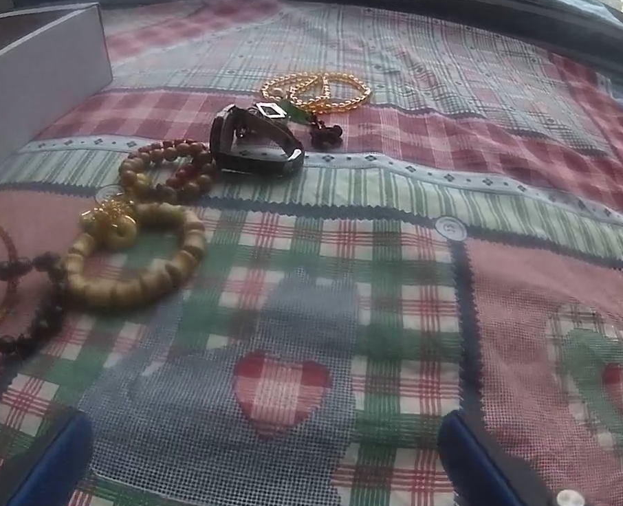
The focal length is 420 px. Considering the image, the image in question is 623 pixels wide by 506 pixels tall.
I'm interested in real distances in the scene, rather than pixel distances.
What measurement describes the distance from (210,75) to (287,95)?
99 mm

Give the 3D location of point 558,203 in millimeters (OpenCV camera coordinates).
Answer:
(213, -46, 317)

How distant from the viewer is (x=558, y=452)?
178 mm

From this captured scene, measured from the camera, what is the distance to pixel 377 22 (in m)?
0.567

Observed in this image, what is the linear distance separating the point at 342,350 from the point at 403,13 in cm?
59.1

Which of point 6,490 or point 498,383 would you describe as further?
point 498,383

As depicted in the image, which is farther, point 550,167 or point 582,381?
point 550,167

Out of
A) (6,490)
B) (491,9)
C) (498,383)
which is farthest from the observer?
(491,9)

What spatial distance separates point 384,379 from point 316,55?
16.07 inches

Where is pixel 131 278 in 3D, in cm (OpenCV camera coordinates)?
(-10.8, 1.4, 23.8)

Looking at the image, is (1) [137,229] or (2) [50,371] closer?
(2) [50,371]

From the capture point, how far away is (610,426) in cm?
18.6

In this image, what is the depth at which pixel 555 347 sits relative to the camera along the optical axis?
8.68 inches

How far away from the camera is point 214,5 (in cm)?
58.5

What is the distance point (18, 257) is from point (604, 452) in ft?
1.269

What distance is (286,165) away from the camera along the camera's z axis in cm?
29.9

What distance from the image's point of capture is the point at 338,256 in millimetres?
259

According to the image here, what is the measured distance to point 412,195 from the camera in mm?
295

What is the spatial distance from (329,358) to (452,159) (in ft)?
0.717

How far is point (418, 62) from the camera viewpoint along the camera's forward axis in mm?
463

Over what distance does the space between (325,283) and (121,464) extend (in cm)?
14.7

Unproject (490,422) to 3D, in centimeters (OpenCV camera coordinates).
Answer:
(9.3, 8.3, 18.9)

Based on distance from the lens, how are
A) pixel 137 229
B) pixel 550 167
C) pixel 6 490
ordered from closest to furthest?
pixel 6 490 < pixel 137 229 < pixel 550 167
